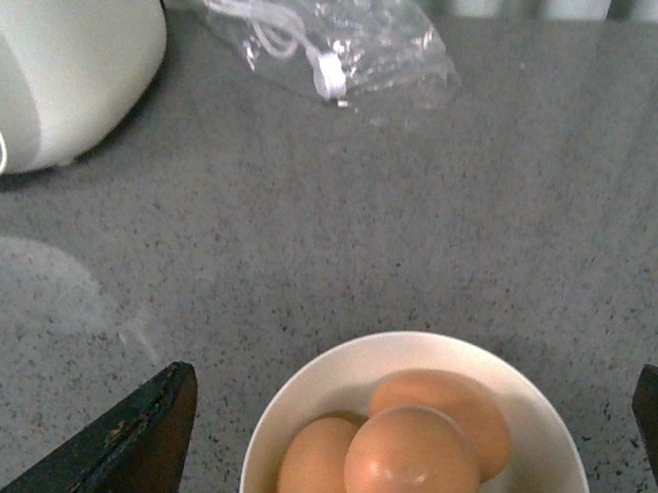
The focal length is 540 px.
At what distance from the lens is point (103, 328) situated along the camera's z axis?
0.281m

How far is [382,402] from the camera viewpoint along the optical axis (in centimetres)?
20.4

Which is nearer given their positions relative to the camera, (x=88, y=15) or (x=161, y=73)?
(x=88, y=15)

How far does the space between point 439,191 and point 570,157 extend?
96 millimetres

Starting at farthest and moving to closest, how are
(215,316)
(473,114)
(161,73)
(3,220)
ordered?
(161,73) → (473,114) → (3,220) → (215,316)

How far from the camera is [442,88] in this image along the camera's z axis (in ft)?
1.276

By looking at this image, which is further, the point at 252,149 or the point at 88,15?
the point at 252,149

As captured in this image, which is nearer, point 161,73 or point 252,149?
point 252,149

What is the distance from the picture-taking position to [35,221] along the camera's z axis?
0.337 metres

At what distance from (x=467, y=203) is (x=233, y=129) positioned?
173 mm

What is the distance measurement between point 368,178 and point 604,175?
15.1 cm

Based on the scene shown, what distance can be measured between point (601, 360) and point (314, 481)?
0.153 m

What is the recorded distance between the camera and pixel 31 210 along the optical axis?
1.126 feet

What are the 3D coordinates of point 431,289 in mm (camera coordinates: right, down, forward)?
(54, 23, 283)

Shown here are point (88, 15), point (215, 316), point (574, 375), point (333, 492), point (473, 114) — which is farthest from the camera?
point (473, 114)

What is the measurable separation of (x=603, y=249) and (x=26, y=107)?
32.9 centimetres

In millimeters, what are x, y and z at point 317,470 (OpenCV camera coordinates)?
(-4, 77, 184)

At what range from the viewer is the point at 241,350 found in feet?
0.872

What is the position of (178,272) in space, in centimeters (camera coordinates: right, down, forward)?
(-8.3, 1.5, 30.2)

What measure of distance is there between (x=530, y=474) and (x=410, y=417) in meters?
0.070

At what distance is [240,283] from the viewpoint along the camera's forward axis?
0.293m

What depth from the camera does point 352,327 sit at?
0.885 feet

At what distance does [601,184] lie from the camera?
0.330m
